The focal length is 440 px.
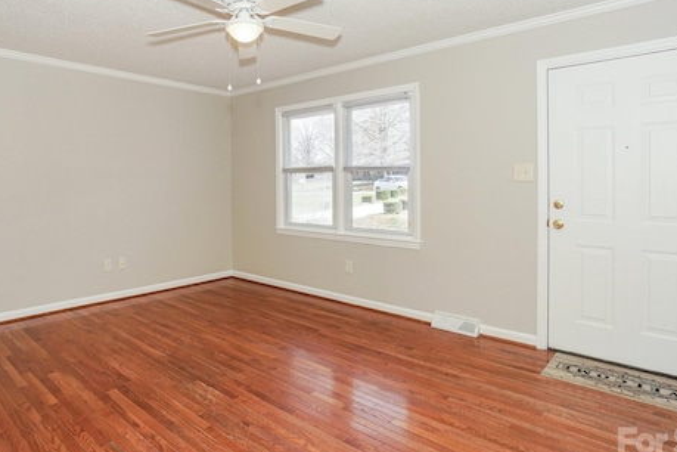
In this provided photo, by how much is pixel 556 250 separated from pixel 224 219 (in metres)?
3.82

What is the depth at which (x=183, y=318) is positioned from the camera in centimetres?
408

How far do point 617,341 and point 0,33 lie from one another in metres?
5.06

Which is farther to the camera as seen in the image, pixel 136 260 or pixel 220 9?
pixel 136 260

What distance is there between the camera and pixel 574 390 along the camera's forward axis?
287 cm

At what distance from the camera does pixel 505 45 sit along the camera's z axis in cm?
348

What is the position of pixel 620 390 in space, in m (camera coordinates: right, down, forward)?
(1.66, 0.97, 2.89)

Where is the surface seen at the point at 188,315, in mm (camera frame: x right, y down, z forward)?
(-1448, 845, 4174)

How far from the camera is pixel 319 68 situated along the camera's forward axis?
4561 millimetres

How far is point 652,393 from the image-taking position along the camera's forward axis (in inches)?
113

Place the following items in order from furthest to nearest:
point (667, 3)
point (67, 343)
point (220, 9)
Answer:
point (67, 343) → point (667, 3) → point (220, 9)

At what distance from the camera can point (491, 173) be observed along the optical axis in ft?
11.9

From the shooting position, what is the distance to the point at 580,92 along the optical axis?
3.21 meters

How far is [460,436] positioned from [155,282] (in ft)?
12.4

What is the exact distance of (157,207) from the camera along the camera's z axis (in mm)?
4925

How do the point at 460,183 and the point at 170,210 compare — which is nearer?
the point at 460,183

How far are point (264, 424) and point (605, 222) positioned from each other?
2582mm

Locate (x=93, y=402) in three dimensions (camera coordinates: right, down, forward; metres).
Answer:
(-1.43, 1.02, 2.52)

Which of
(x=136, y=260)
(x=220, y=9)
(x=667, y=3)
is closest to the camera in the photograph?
(x=220, y=9)

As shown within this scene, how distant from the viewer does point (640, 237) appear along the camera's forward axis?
10.2ft

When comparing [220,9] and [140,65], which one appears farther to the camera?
[140,65]

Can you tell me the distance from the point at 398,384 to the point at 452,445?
650 mm

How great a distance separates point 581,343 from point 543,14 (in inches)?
92.4
